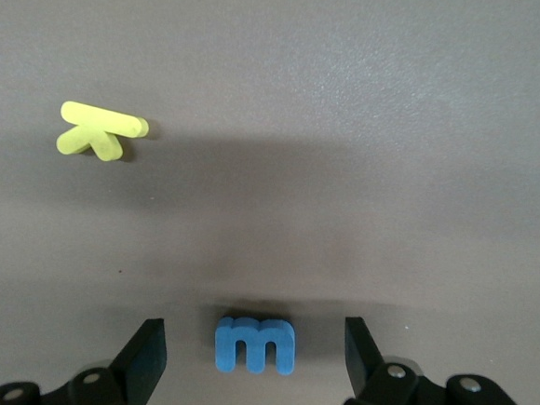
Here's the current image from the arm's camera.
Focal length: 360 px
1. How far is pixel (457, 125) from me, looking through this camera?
14.6 cm
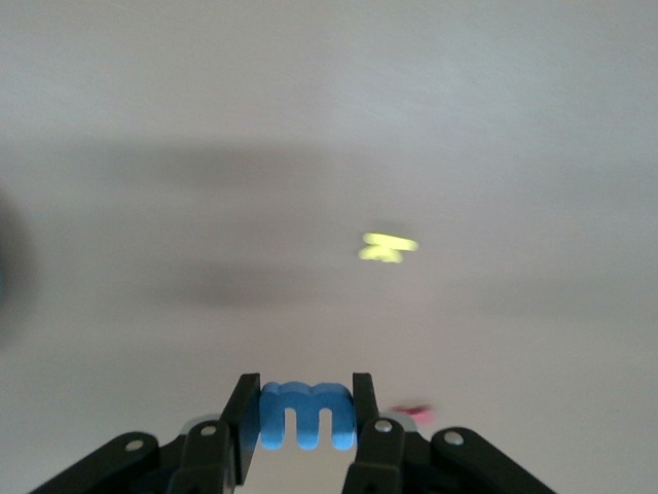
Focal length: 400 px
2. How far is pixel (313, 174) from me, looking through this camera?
29.9 cm
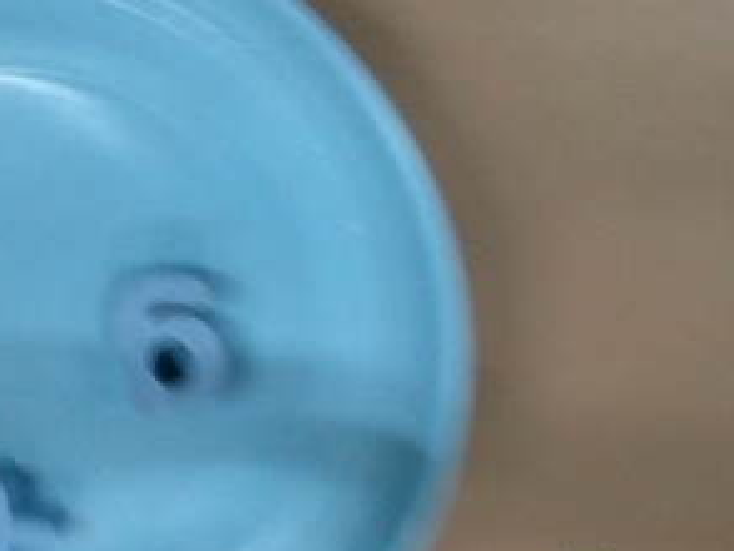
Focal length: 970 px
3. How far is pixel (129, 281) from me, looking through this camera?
21.7 cm
